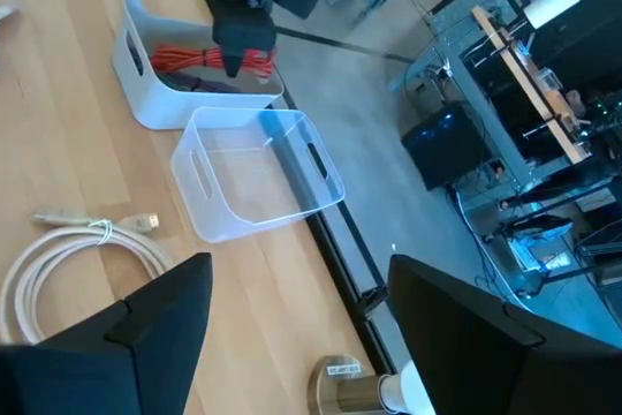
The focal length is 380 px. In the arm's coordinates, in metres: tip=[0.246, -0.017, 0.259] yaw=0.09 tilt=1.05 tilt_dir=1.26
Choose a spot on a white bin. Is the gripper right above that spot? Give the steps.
White bin: pixel (253, 171)
Where the gripper would land: (93, 380)
Error right in the picture ≈ 0.146 m
Error up in the picture ≈ 0.277 m
Picture right, in the arm's axes = (cos(yaw), sin(yaw)) = (cos(0.09), sin(0.09)) = (0.996, 0.090)
Picture up, in the arm's axes = (-sin(yaw), cos(yaw)) = (-0.090, 0.996)
Move = error right · picture right + error up · picture up = 0.146 · (0.996, 0.090) + 0.277 · (-0.090, 0.996) = (0.120, 0.289) m
New position = tip + move = (0.246, -0.017) + (0.120, 0.289) = (0.366, 0.272) m
Distance to move = √(0.120² + 0.289²) = 0.313 m
Lined up (within 0.02 m)? 0.313 ≥ 0.02, so no
